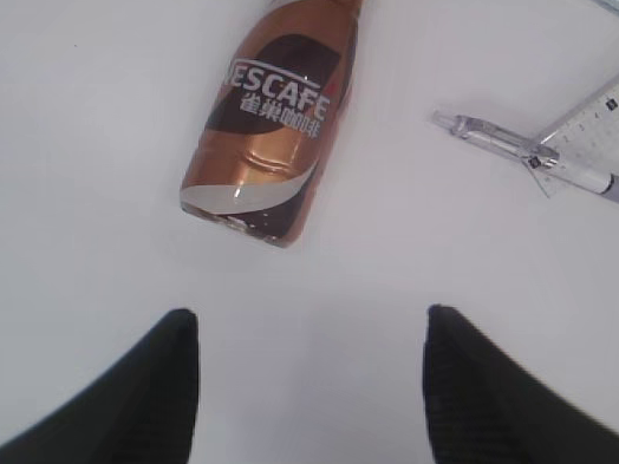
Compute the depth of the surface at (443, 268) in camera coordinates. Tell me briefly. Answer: 0.304 meters from the camera.
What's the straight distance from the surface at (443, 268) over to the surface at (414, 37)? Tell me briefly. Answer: Best guess: 0.121 meters.
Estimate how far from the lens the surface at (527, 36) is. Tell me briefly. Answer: It's 0.303 meters away.
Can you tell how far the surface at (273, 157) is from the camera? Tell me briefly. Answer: The depth is 0.236 meters.
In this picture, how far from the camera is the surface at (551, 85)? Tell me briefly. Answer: 0.305 meters from the camera.
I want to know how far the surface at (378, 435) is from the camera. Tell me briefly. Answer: About 0.304 meters from the camera.
